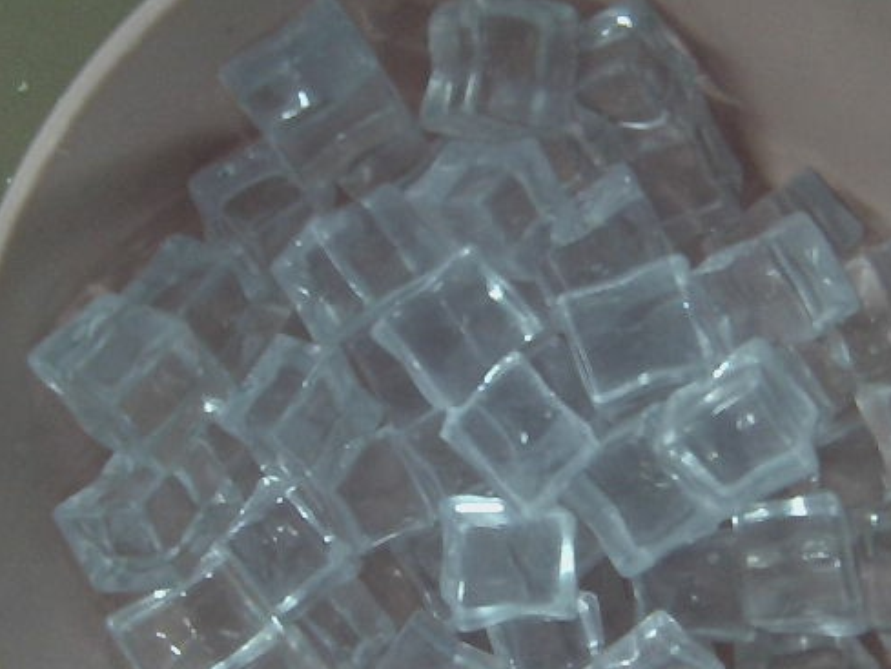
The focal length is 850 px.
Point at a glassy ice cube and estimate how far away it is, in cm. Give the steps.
Pixel: (310, 84)
Endpoints: (275, 34), (379, 184)
Apparent size = √((379 − 275)² + (184 − 34)²) = 183 px
Real size ≈ 3.1 cm
Depth = focal length × real size / apparent size = 850 × 3.1 / 183 = 14.4 cm
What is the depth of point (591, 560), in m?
0.165
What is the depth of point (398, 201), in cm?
15.5
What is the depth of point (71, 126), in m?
0.122
